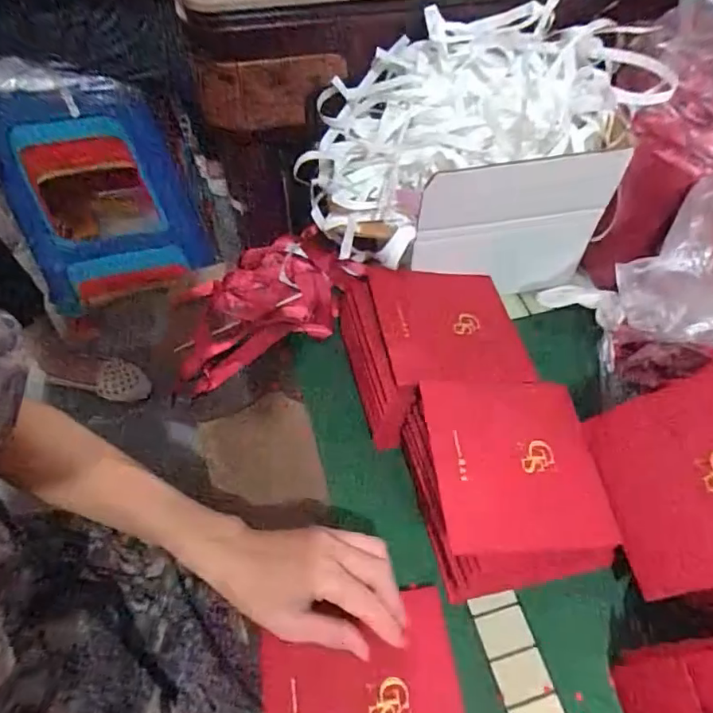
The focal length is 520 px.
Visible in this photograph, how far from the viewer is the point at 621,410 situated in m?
0.428

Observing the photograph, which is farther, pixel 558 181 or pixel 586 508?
pixel 558 181

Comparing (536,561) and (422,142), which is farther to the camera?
(422,142)

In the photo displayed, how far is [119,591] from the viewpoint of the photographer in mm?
485

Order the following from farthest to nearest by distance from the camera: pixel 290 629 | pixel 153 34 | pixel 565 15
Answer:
pixel 153 34
pixel 565 15
pixel 290 629

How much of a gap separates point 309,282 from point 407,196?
17.1 centimetres

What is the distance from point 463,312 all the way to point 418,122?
0.177 metres

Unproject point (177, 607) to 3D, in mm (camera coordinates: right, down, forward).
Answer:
(-170, 239, 500)

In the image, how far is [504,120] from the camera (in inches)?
17.32

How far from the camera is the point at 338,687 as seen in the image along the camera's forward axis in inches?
15.01

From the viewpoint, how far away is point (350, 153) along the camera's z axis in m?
0.491

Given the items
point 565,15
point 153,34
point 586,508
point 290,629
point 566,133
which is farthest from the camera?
point 153,34

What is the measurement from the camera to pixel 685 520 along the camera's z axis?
0.383 meters

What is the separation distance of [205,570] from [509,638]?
0.779 ft

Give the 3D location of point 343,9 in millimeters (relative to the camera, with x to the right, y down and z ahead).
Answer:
(-12, -311, 470)

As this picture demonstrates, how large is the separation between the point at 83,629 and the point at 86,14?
0.828 m

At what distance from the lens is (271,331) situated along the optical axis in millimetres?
554

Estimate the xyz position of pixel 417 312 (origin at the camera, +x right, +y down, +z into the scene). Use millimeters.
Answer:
(57, -42, 494)

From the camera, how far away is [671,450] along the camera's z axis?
0.400 metres

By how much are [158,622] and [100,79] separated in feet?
2.530

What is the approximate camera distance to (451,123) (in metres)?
0.430

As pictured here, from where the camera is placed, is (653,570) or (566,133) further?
(566,133)

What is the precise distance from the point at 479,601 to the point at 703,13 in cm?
51.0
